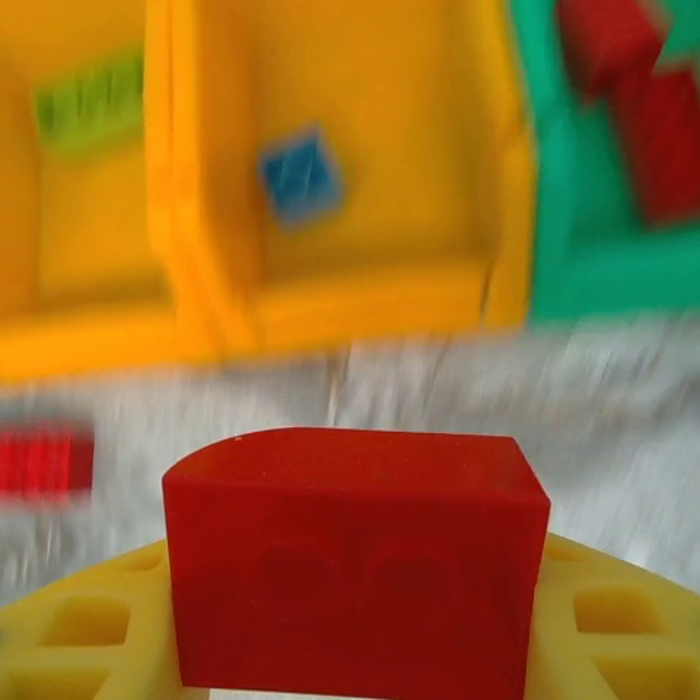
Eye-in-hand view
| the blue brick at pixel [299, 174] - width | 32 mm. |
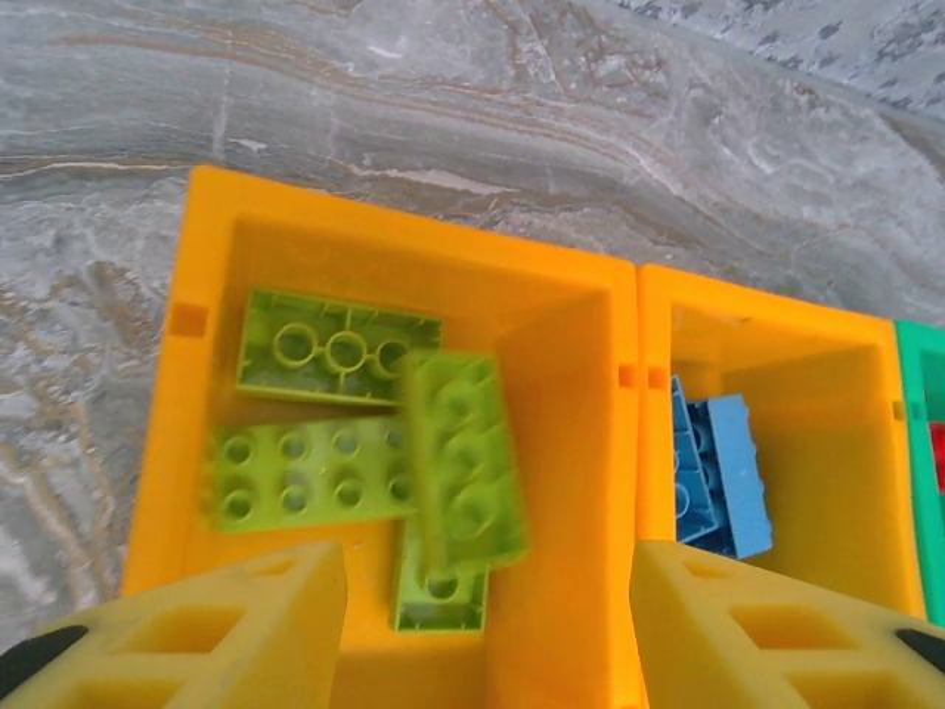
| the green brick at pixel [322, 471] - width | 31 mm. |
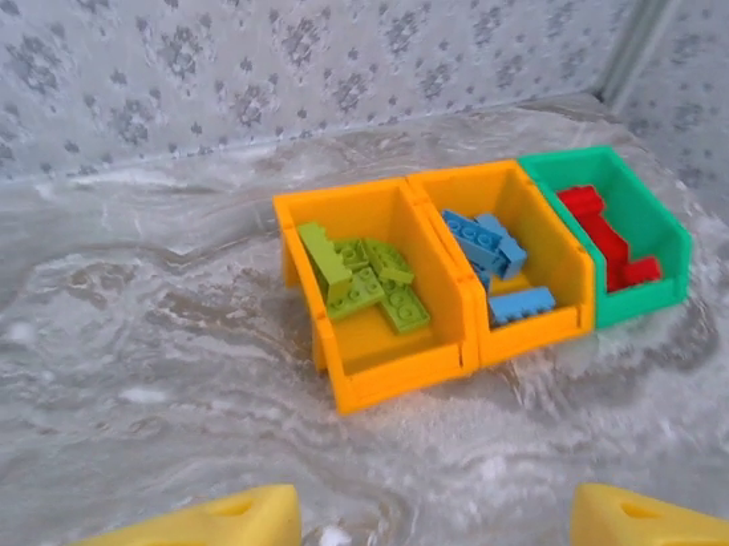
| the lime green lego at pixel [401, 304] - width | 32 mm. |
